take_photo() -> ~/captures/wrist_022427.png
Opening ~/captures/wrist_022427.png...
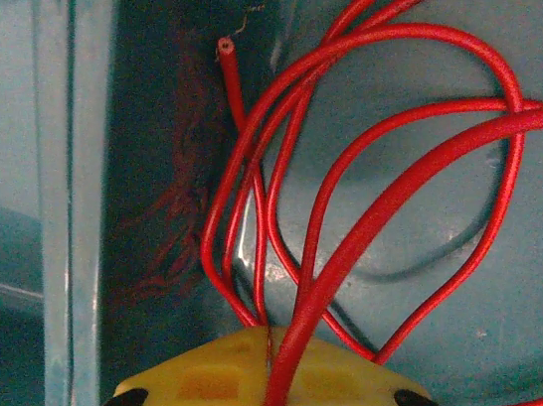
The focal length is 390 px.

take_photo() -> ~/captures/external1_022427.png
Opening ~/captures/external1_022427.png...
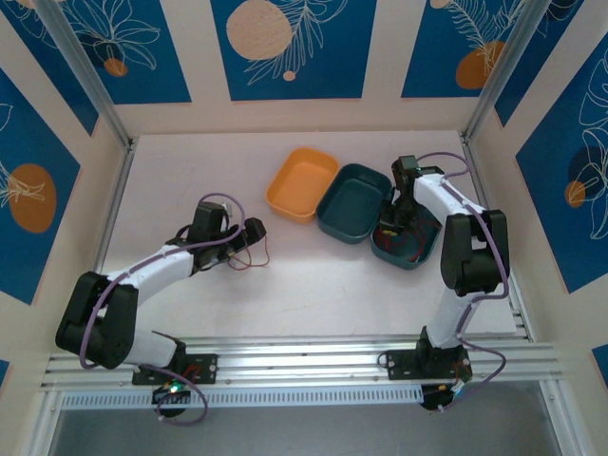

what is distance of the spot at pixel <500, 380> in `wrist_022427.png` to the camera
5.4 in

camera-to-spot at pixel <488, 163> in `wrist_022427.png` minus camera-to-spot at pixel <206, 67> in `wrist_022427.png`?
1.2 in

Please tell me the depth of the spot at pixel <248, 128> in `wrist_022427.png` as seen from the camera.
4.1 in

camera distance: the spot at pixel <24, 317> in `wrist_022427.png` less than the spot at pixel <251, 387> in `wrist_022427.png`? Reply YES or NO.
NO

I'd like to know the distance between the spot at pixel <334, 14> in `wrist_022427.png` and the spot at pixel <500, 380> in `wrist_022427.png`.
5.3 in

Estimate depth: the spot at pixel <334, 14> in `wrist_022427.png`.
3.8 in

